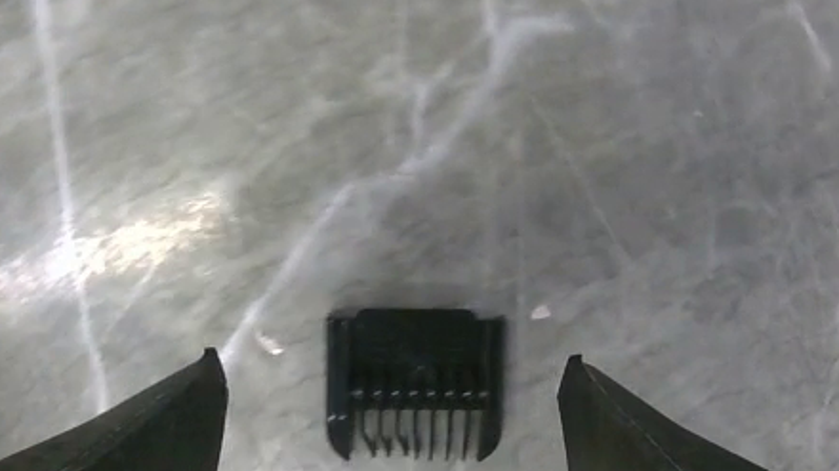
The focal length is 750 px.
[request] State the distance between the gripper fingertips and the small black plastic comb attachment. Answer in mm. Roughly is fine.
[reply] 55 mm
